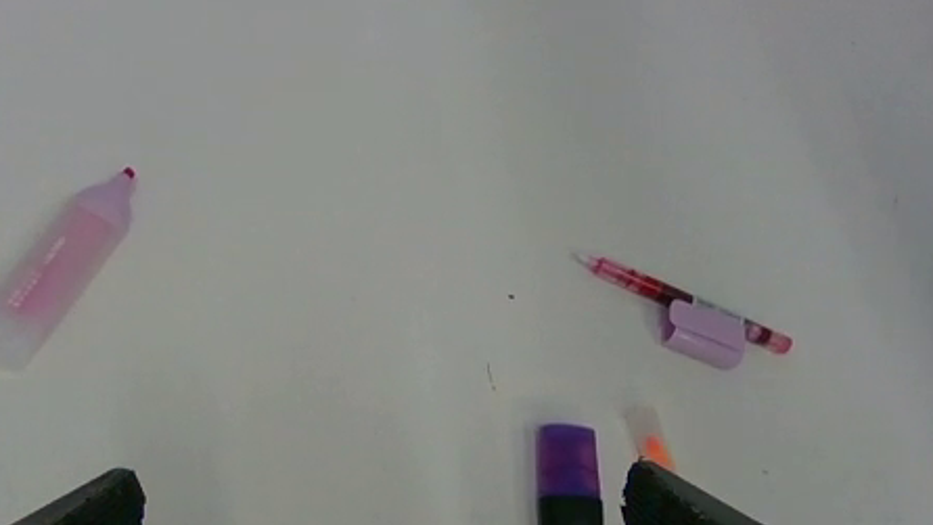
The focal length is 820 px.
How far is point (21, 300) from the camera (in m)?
0.318
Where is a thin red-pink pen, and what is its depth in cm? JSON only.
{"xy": [643, 285], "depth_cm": 40.8}
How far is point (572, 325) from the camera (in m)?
0.394
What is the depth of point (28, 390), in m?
0.312
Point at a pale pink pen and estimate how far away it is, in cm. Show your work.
Pixel: (51, 272)
Endpoints: (31, 242), (84, 289)
Size in pixels = sqrt((84 - 31)**2 + (289 - 242)**2) = 71 px
Actual size ~ 2.9 cm
Distance from the camera = focal length * actual size / size in pixels = 820 * 2.9 / 71 = 33.5 cm
